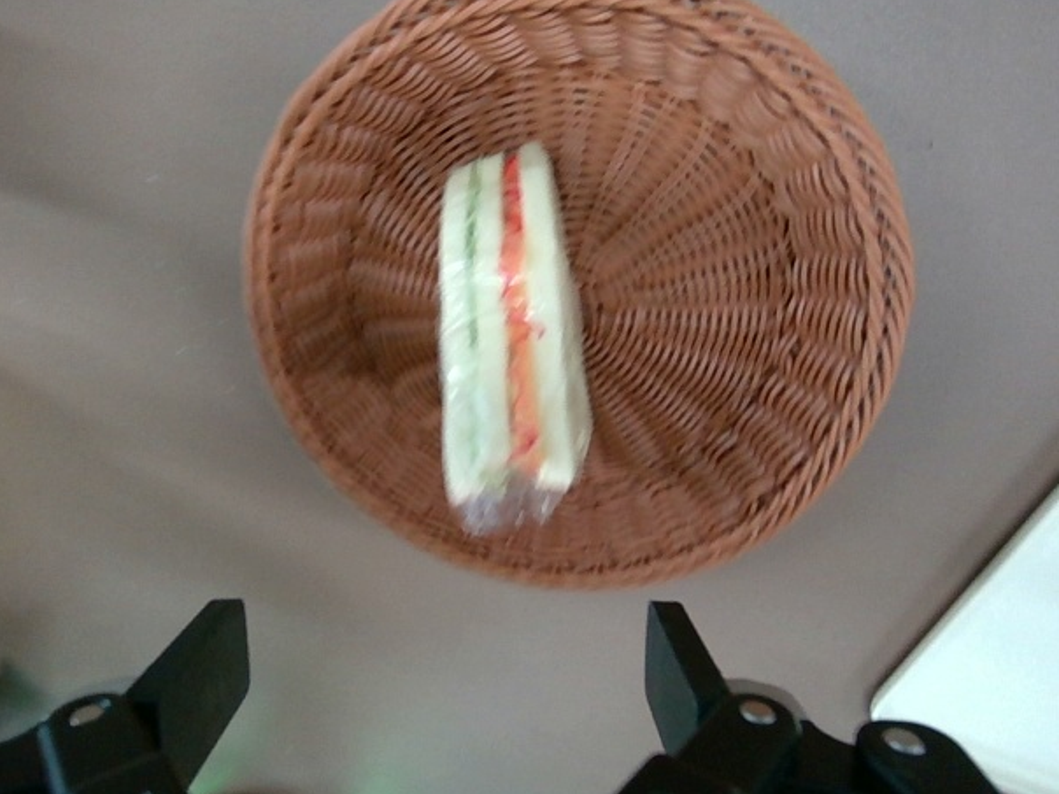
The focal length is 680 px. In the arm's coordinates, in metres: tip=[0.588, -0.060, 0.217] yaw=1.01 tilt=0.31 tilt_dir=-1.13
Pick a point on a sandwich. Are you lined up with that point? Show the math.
Sandwich: pixel (514, 340)
Going straight down, the gripper lands at: (515, 420)
Gap right in the image ≈ -0.003 m
Gap up in the image ≈ 0.024 m
Image right, in the arm's axes = (cos(yaw), sin(yaw)) = (cos(1.01), sin(1.01)) = (0.532, 0.847)
Image up, in the arm's axes = (-sin(yaw), cos(yaw)) = (-0.847, 0.532)
Move = gap right * image right + gap up * image up = -0.003 * (0.532, 0.847) + 0.024 * (-0.847, 0.532) = (-0.022, 0.010) m
Goal = tip + move = (0.588, -0.060) + (-0.022, 0.010) = (0.566, -0.050) m
Length of the move = sqrt((-0.022)^2 + 0.010^2) = 0.024 m
Lined up (within 0.02 m)? 0.024 >= 0.02, so no
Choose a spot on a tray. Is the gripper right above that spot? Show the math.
Tray: pixel (991, 656)
Going straight down, the gripper lands at: (515, 420)
Gap right in the image ≈ 0.269 m
Gap up in the image ≈ -0.195 m
Image right, in the arm's axes = (cos(yaw), sin(yaw)) = (cos(1.01), sin(1.01)) = (0.532, 0.847)
Image up, in the arm's axes = (-sin(yaw), cos(yaw)) = (-0.847, 0.532)
Move = gap right * image right + gap up * image up = 0.269 * (0.532, 0.847) + (-0.195) * (-0.847, 0.532) = (0.308, 0.124) m
Goal = tip + move = (0.588, -0.060) + (0.308, 0.124) = (0.896, 0.064) m
Length of the move = sqrt(0.308^2 + 0.124^2) = 0.332 m
Lined up (within 0.02 m)? 0.332 >= 0.02, so no
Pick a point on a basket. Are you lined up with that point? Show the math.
Basket: pixel (761, 314)
Going straight down, the gripper lands at: (515, 420)
Gap right in the image ≈ 0.105 m
Gap up in the image ≈ 0.013 m
Image right, in the arm's axes = (cos(yaw), sin(yaw)) = (cos(1.01), sin(1.01)) = (0.532, 0.847)
Image up, in the arm's axes = (-sin(yaw), cos(yaw)) = (-0.847, 0.532)
Move = gap right * image right + gap up * image up = 0.105 * (0.532, 0.847) + 0.013 * (-0.847, 0.532) = (0.045, 0.096) m
Goal = tip + move = (0.588, -0.060) + (0.045, 0.096) = (0.633, 0.036) m
Length of the move = sqrt(0.045^2 + 0.096^2) = 0.106 m
Lined up (within 0.02 m)? 0.106 >= 0.02, so no
